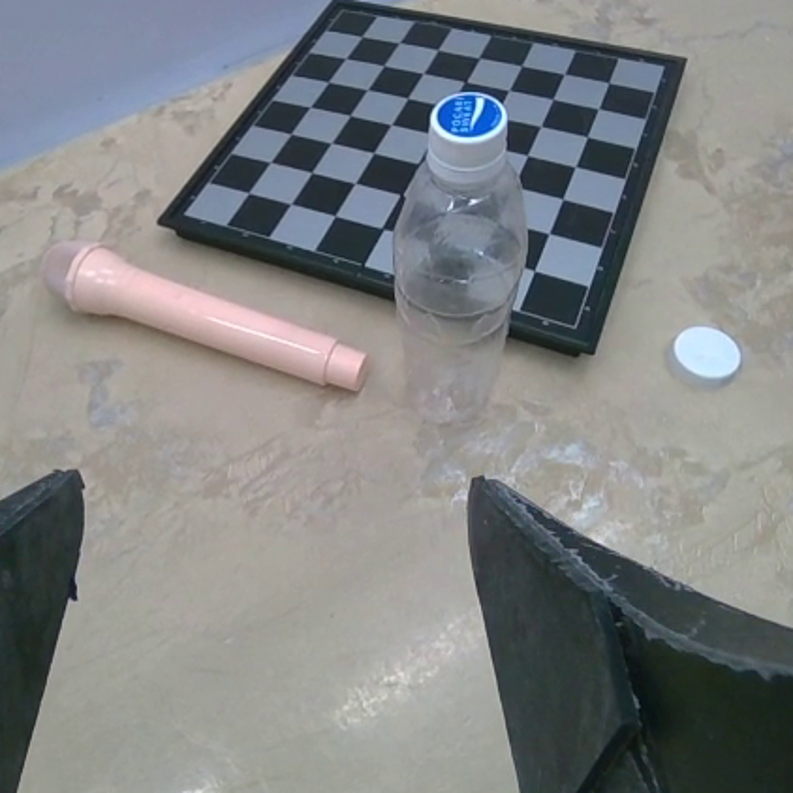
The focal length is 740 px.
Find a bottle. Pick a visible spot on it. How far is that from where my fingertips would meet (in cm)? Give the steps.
Where the fingertips would meet: at (273, 489), depth: about 14.8 cm
Bottle: at (463, 226), depth: about 30.6 cm
Ahead = object depth - fingertip depth = 30.6 - 14.8 = 15.8 cm
Right of the fingertips: about 7.0 cm
Down from the fingertips: about -8.4 cm
Distance = sqrt(ahead^2 + right^2 + down^2) = sqrt(15.8^2 + 7.0^2 + (-8.4)^2) = 19.2 cm
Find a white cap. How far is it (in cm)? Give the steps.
Pixel: (466, 128)
Opposite edges: (466, 93), (466, 185)
Size in the image = 185 - 93 = 92 px
Physical size: about 3.5 cm
Distance = focal length * physical size / size in the image = 740 * 3.5 / 92 = 28.2 cm
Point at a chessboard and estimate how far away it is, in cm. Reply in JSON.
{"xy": [299, 188], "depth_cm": 54.2}
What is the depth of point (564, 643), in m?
0.091
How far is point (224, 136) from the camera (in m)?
0.586
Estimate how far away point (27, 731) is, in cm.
11.9
